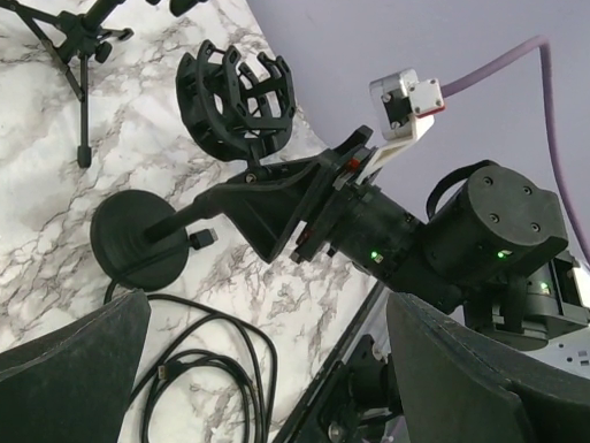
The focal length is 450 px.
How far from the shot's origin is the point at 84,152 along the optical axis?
44.3cm

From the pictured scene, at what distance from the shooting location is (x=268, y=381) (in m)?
0.551

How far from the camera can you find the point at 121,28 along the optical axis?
0.549 m

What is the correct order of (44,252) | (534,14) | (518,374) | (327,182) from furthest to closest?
1. (534,14)
2. (44,252)
3. (327,182)
4. (518,374)

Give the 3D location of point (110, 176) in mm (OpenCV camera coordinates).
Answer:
(-194, -47, 474)

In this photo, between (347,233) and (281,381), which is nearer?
(347,233)

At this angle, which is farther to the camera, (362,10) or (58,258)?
(362,10)

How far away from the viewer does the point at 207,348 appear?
497 mm

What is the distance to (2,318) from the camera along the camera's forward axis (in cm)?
35.4

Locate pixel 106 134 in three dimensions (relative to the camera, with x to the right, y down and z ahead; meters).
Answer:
(-0.203, -0.094, 0.486)

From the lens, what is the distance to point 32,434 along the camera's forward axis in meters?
0.077

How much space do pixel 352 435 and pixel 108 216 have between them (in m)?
0.458

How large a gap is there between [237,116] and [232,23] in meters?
0.468

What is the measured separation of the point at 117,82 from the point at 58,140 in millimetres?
117

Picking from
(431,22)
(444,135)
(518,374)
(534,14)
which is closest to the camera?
(518,374)

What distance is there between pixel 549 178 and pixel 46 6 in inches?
28.34

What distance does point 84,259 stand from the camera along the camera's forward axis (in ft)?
1.385

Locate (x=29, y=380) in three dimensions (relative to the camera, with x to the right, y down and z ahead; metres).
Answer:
(-0.047, 0.028, 0.077)

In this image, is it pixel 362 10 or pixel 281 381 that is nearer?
pixel 281 381

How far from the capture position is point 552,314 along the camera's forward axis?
0.312 m

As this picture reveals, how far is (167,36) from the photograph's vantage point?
60.8 centimetres

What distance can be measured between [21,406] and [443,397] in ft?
0.272
